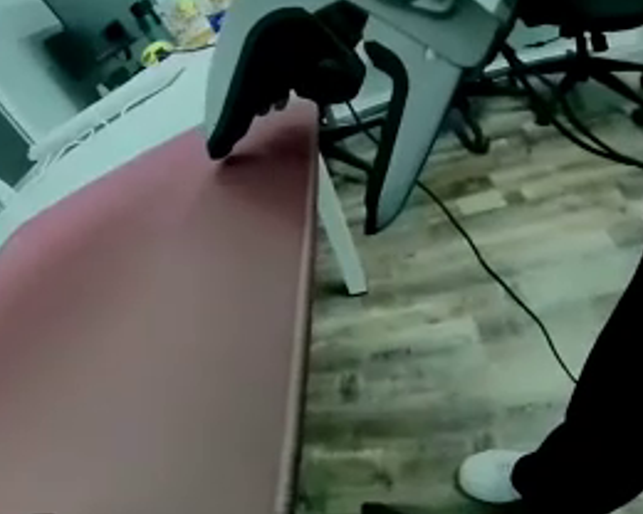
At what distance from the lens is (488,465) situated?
2.244 feet

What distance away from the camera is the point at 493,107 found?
170.4 cm

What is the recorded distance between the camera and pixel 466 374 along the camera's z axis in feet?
2.955

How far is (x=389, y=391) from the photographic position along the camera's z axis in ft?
3.005

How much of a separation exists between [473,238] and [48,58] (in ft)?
4.458

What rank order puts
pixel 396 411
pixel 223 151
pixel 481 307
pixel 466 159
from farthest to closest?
pixel 466 159 > pixel 481 307 > pixel 396 411 > pixel 223 151

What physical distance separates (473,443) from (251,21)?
0.871 metres

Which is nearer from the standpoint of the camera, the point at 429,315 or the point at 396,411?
the point at 396,411

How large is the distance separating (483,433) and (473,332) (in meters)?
0.273

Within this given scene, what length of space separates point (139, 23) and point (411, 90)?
4.030 feet

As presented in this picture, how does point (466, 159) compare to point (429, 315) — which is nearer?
point (429, 315)

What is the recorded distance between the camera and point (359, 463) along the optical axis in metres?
0.796

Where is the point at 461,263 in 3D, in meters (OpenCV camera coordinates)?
(0.418, 0.011, 1.160)

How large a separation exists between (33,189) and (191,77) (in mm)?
336

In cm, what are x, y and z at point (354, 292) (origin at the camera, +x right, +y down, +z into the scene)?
(10.4, 10.8, 118.2)

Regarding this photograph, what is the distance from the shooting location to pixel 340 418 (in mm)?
891

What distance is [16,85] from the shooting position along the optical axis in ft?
2.334

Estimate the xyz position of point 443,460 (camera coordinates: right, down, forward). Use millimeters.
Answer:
(290, 428, 761)

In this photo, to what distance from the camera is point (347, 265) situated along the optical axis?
1135 millimetres

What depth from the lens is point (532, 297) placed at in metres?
0.996

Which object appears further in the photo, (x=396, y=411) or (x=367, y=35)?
(x=396, y=411)

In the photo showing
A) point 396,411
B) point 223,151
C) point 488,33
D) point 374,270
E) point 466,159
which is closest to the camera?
point 488,33

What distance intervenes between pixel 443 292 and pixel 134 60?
45.46 inches
